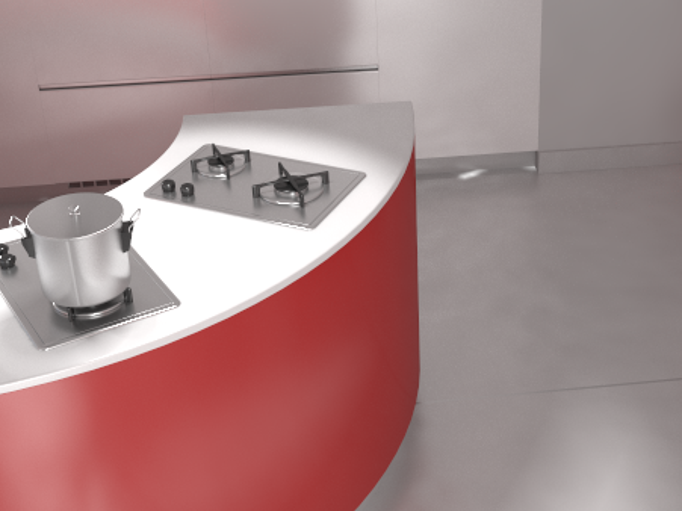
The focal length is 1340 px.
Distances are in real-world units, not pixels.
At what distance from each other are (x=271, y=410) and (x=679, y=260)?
204 centimetres

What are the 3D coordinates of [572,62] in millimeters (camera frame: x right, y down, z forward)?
(856, -714, 4902)

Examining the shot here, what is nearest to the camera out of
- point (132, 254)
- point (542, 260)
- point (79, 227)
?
point (79, 227)

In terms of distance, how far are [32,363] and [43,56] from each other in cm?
234

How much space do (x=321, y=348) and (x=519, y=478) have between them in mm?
857

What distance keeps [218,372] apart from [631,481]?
51.9 inches

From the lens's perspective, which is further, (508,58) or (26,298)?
(508,58)

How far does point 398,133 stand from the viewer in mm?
3450

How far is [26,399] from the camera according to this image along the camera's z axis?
8.62ft

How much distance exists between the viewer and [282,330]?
2.91m

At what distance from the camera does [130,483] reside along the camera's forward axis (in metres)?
2.82

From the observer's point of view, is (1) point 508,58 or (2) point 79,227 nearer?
(2) point 79,227

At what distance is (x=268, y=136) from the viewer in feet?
11.4

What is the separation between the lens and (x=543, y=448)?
3706 millimetres

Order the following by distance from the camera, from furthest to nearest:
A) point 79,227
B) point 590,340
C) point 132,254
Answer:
point 590,340 → point 132,254 → point 79,227

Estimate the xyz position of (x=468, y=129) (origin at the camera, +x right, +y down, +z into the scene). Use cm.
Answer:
(48, -47, 501)

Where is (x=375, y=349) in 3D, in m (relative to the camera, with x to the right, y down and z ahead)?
(0.09, 0.23, 3.29)

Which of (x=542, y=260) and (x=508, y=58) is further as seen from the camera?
(x=508, y=58)

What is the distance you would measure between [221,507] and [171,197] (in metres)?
0.73

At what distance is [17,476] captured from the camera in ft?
8.87

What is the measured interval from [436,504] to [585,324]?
964 millimetres

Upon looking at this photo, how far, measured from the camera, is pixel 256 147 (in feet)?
11.2

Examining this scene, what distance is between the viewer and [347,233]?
3020 millimetres
